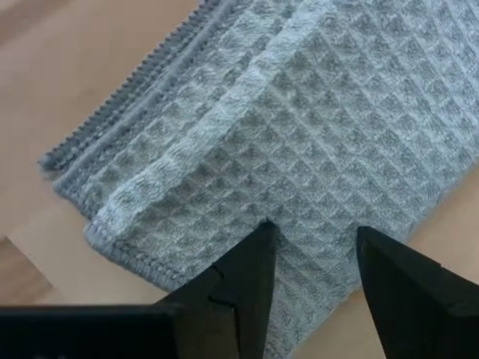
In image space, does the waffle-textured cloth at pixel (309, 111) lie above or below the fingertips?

Above.

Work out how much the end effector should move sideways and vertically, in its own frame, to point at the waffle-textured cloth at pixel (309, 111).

Left: 0.003 m, then up: 0.042 m.

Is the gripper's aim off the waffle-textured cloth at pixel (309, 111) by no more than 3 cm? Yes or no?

No.

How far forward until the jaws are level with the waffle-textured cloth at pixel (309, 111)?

0.006 m.

